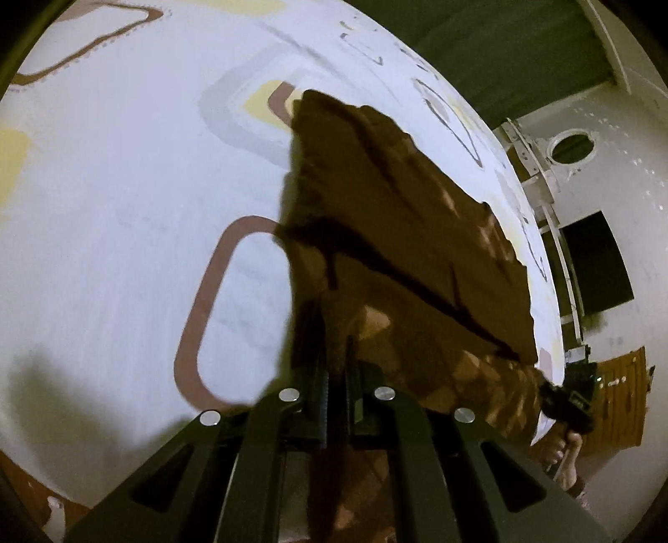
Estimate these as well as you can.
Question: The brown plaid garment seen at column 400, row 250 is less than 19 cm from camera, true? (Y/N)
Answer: Y.

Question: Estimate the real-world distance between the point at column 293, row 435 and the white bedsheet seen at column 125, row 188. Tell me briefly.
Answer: Estimated: 11.6 cm.

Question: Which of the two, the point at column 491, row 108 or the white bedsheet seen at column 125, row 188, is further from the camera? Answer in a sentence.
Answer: The point at column 491, row 108 is the more distant one.

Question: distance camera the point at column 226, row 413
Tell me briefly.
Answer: Around 7.9 cm.

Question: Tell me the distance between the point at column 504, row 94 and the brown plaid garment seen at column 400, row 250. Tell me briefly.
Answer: roughly 318.0 cm

